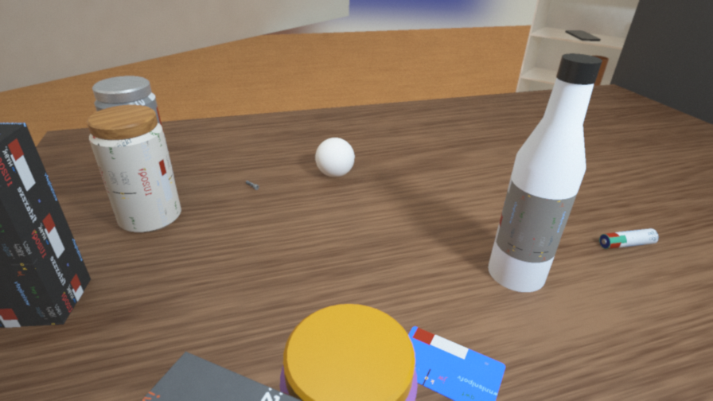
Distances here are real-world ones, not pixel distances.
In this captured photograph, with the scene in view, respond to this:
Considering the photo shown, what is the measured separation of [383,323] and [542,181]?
23.1 centimetres

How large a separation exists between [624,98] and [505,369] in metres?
0.85

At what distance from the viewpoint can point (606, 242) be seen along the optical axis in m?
0.51

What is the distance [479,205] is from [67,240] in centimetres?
47.4

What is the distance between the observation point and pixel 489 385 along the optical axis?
1.166 ft

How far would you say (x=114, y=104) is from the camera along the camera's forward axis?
49.9cm

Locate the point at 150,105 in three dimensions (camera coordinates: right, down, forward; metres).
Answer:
(-0.249, -0.115, 0.522)

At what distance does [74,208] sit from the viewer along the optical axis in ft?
1.81

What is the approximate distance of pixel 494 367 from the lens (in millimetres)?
370

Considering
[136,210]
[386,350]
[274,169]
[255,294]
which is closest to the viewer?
[386,350]

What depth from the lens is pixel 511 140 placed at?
2.504 ft

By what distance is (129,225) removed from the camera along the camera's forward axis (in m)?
0.50

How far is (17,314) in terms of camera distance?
385mm

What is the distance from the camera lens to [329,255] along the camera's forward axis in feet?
1.61

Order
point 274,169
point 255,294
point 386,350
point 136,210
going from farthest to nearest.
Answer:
point 274,169
point 136,210
point 255,294
point 386,350

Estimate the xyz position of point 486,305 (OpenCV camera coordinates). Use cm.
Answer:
(13.0, 10.5, 43.2)

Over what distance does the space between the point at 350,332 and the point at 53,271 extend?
0.31 metres

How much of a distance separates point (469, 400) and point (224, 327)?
0.22 metres

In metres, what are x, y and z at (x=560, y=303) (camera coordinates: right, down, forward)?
(0.206, 0.104, 0.436)

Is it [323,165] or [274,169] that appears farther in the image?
[274,169]

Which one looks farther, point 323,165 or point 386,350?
point 323,165

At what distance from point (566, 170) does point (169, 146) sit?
594 millimetres

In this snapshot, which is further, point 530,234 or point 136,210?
point 136,210
